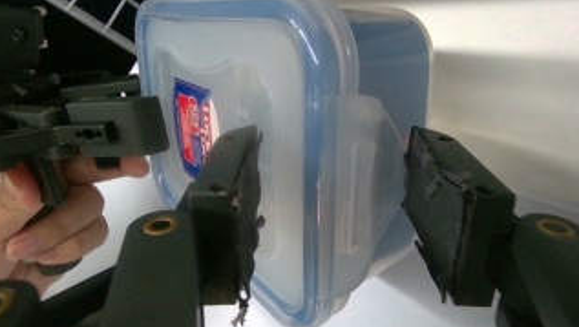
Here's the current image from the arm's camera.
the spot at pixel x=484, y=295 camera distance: 76 mm.
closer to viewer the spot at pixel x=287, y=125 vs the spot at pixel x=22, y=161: The spot at pixel x=287, y=125.
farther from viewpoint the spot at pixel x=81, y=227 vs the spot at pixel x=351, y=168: The spot at pixel x=81, y=227.
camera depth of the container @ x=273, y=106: 92 mm.
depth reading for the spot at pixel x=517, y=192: 144 mm.
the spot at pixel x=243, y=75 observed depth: 101 mm.
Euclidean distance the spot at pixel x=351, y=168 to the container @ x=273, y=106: 23 mm.
